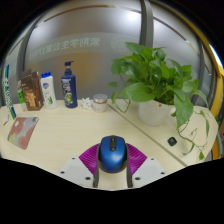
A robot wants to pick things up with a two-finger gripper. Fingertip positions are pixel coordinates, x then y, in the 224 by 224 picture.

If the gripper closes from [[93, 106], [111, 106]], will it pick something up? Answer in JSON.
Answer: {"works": false, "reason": "slips"}

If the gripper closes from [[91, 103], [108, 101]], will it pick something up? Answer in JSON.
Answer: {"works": true}

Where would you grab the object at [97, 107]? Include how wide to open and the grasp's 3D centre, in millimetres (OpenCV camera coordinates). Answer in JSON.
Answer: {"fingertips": [[91, 102], [109, 102]], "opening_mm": 90, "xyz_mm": [-59, -45, 426]}

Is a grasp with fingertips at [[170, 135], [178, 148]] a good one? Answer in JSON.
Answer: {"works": false, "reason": "blocked"}

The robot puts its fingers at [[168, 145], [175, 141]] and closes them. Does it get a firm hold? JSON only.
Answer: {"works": true}

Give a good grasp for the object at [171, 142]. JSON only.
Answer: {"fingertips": [[171, 135], [171, 150]]}

